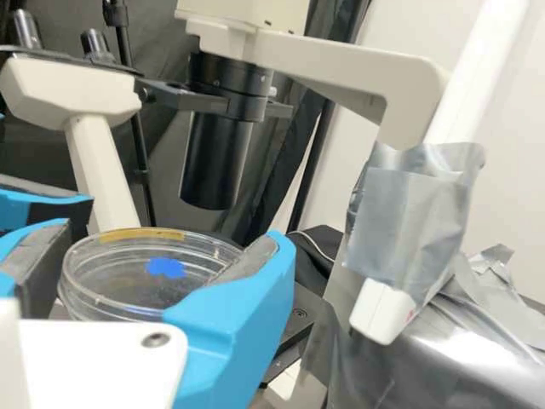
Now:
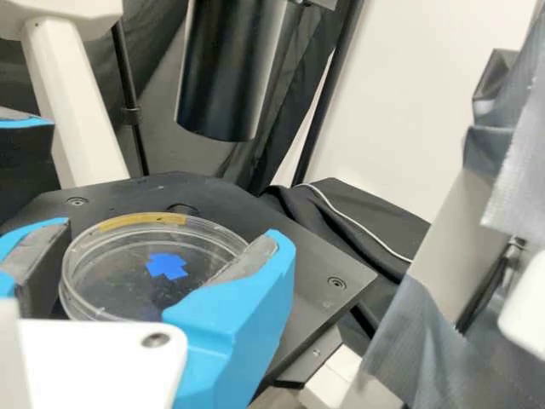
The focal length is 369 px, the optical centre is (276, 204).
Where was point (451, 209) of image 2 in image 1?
[341, 257]
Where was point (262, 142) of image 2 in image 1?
[259, 193]
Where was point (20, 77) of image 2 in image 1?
[46, 142]
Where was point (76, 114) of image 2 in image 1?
[105, 186]
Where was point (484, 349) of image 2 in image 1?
[358, 342]
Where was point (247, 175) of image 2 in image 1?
[245, 223]
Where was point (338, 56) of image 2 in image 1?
[325, 117]
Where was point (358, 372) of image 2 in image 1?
[300, 370]
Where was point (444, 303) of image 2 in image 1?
[342, 316]
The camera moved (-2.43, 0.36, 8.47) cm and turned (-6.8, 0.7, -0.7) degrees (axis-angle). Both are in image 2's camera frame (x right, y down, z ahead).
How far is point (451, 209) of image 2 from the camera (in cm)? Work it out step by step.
Match in image 1: (341, 257)
Lens distortion: small
Without the rotation = (341, 257) rotated by (6.8, -0.7, 0.7) degrees = (335, 214)
Parallax in x = 335 - 451 = -116 px
Pixels from centre = 335 - 276 = 59 px
Depth = (focal length × move right - pixels from centre × move ahead) / parallax = (369 × (-2.43) - 59 × 8.47) / (-116) = (-896.67 - 499.73) / (-116) = -1396.4 / (-116) = 12.0 cm
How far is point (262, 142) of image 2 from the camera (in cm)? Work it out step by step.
Match in image 1: (259, 193)
Lens distortion: small
Without the rotation = (259, 193) rotated by (6.8, -0.7, 0.7) degrees = (255, 149)
Parallax in x = 255 - 262 = -7 px, too small to triangulate
Estimated depth ≈ 100.1 cm
